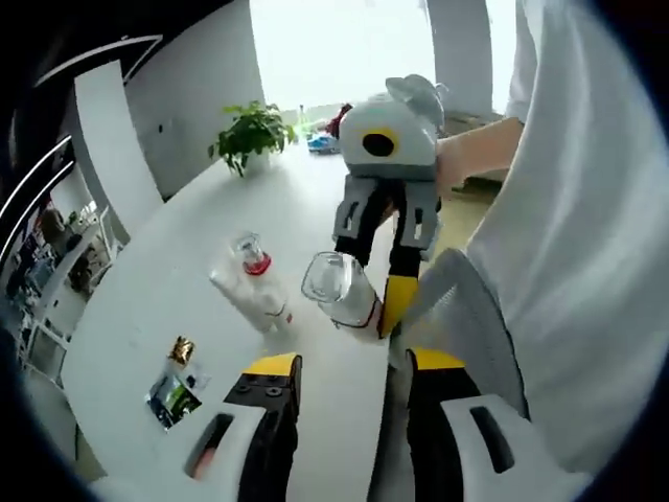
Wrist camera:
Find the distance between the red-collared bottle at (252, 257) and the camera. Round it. around 0.29 meters
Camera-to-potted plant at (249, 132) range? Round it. around 0.77 meters
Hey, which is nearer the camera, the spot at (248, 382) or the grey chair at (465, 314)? the spot at (248, 382)
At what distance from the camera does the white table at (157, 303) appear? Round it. around 0.43 meters
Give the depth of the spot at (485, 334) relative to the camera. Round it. around 0.19 meters
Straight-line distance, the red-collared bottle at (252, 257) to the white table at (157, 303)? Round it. around 0.41 meters
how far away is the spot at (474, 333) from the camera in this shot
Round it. around 0.21 meters
